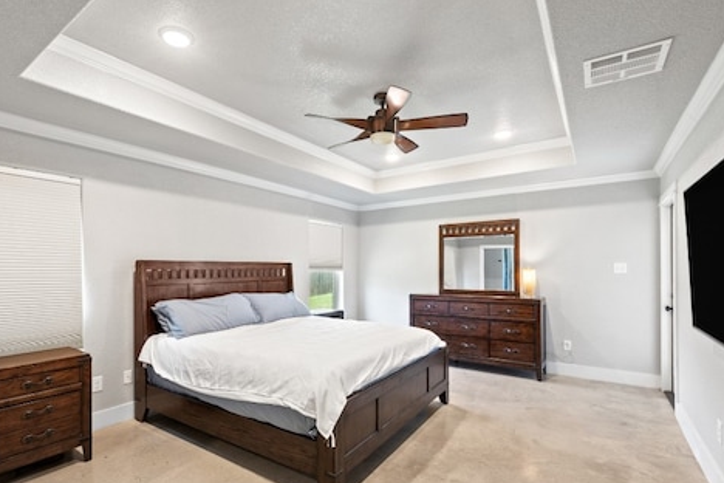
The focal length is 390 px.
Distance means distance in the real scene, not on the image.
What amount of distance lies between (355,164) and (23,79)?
140 inches

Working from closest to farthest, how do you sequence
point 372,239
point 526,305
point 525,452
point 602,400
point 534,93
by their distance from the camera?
point 525,452, point 534,93, point 602,400, point 526,305, point 372,239

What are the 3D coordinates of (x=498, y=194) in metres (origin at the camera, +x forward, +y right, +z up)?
(5.64, 1.86, 0.61)

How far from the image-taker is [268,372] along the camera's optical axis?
2.41 meters

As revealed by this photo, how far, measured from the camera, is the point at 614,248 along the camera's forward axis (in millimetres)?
4885

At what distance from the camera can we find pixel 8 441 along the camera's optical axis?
2122 millimetres

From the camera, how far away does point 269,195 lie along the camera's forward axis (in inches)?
197

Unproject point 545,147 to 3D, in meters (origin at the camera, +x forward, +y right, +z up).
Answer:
(4.66, 2.02, 1.01)

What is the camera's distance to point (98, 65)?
2.60 meters

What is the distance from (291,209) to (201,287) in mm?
1809

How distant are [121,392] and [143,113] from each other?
94.0 inches

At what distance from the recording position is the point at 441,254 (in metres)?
5.91

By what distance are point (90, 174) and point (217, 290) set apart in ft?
5.27

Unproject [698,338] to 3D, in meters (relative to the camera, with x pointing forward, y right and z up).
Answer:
(2.91, 2.36, -0.71)

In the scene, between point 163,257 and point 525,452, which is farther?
point 163,257

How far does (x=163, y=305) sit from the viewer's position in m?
3.34

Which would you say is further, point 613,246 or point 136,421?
point 613,246

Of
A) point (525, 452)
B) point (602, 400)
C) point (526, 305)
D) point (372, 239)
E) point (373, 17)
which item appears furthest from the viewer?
point (372, 239)

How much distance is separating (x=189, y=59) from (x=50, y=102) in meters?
0.99

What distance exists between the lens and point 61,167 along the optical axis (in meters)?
3.01

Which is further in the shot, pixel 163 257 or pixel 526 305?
pixel 526 305

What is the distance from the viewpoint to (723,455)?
2.34m

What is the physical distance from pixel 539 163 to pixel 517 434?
2.95m
